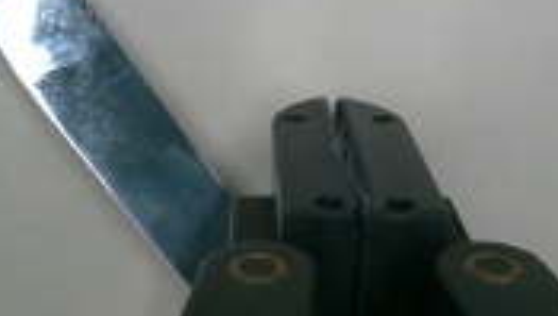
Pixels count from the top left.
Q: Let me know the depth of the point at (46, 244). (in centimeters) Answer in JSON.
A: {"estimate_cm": 10.5}
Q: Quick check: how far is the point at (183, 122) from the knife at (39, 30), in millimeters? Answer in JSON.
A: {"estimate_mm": 26}
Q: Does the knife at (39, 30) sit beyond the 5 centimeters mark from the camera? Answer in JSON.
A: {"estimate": true}
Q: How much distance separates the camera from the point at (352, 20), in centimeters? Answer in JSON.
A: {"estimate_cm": 11.0}
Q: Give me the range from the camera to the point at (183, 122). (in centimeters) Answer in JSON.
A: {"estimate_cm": 10.7}
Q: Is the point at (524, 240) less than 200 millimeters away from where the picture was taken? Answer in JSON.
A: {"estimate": true}
